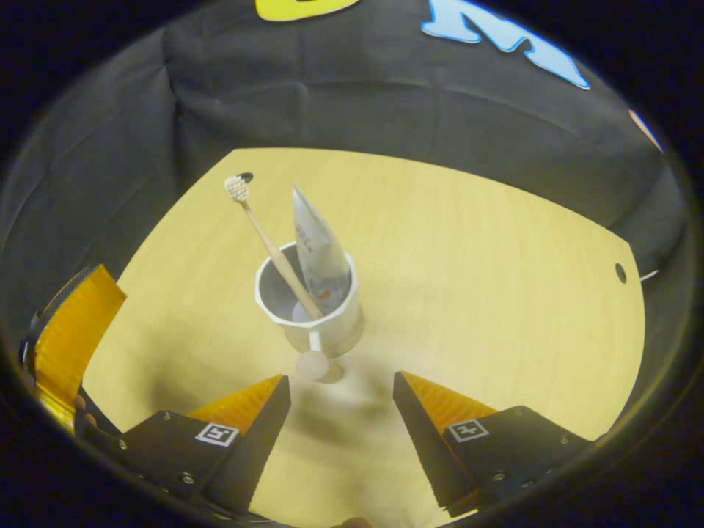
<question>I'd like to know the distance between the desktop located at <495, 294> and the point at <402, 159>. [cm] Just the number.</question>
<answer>34.1</answer>
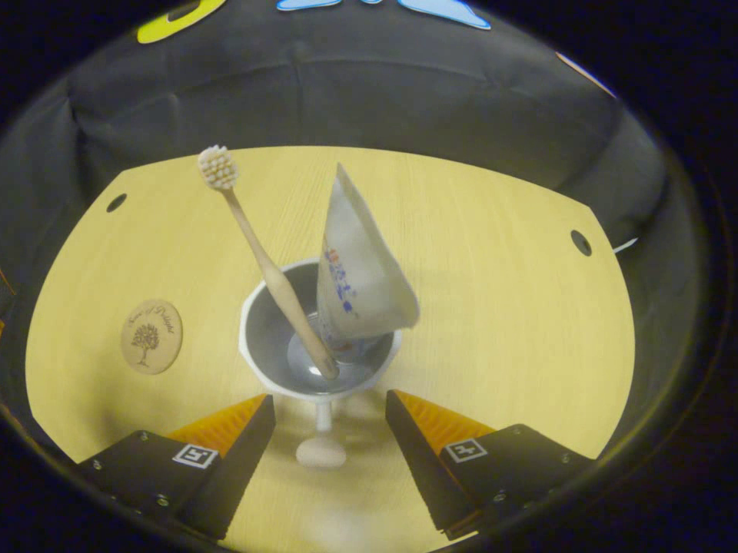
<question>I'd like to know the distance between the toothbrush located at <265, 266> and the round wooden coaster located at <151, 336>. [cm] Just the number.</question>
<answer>19.4</answer>
